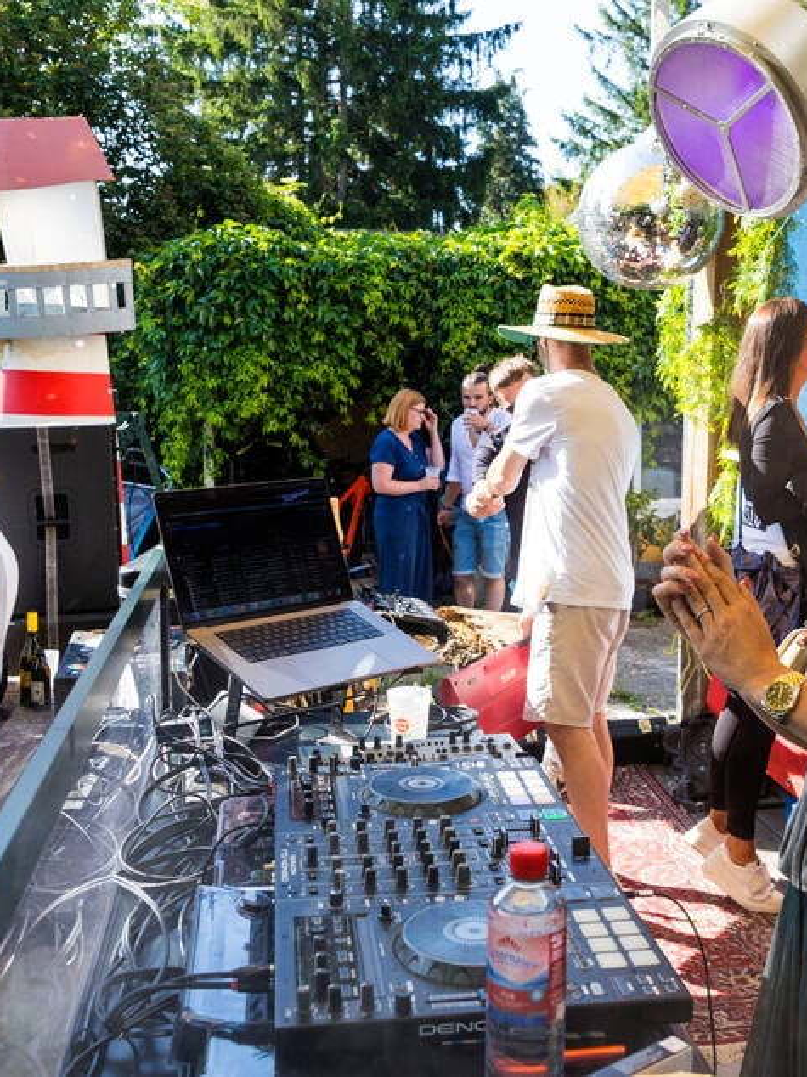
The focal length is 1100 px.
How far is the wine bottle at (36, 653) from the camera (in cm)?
414.1
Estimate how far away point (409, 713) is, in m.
2.385
